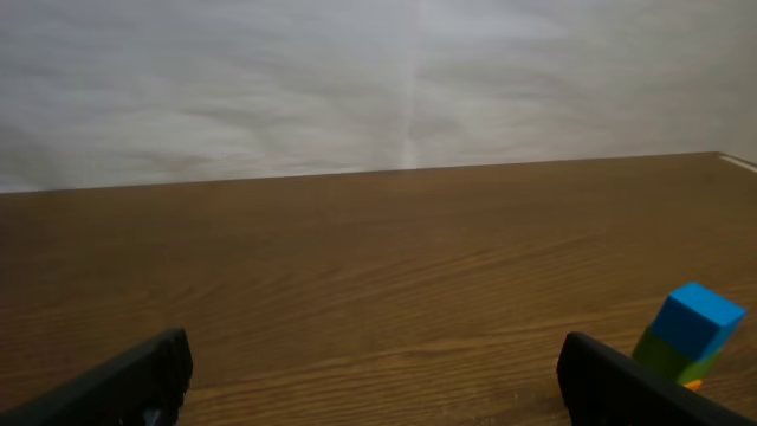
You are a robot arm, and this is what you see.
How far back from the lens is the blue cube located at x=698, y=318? 8.1 inches
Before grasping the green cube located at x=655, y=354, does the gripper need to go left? No
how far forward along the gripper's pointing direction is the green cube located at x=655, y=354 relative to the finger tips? 4.3 inches
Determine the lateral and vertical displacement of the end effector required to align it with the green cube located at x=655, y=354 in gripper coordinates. 6.6 inches right, 4.2 inches down
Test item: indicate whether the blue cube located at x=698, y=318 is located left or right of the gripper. Right
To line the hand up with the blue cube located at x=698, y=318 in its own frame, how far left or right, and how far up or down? 6.8 inches right, 2.7 inches down
